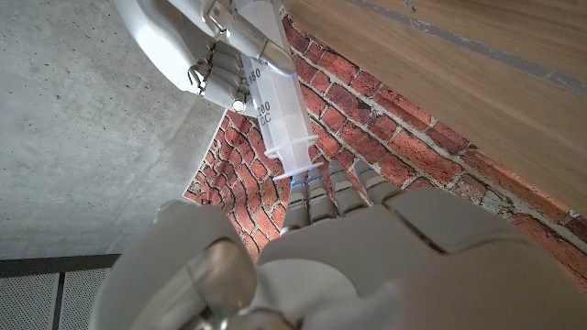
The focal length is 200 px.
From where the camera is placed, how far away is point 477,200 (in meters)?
0.417

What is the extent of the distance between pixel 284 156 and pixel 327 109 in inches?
23.20

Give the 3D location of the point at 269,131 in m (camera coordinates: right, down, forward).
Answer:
(-0.020, -0.035, 0.203)

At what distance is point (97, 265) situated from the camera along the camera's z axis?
1.151m

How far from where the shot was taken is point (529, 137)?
313 millimetres

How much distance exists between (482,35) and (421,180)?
0.984 ft

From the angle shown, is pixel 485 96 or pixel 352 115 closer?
pixel 485 96

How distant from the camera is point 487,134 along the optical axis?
0.390 metres

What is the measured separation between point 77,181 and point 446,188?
130.1 cm

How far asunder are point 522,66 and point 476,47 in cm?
5.4

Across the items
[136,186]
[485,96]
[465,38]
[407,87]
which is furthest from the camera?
[136,186]

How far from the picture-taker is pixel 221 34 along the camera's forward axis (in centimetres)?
17.1

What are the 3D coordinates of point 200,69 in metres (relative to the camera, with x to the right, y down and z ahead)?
(-0.089, -0.093, 0.204)

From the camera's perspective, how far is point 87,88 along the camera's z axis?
68.1 centimetres

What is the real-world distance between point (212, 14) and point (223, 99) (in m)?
0.071

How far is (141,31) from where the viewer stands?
0.188 meters

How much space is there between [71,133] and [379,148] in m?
1.056

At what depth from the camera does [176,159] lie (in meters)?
1.050

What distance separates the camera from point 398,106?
23.54 inches

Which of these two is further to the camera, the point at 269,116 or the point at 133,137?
the point at 133,137

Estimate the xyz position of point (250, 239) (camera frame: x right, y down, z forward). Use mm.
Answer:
(-149, 249, 796)

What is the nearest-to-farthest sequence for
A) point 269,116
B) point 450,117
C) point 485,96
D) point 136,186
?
point 269,116 < point 485,96 < point 450,117 < point 136,186

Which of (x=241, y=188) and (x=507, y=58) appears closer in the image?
(x=507, y=58)
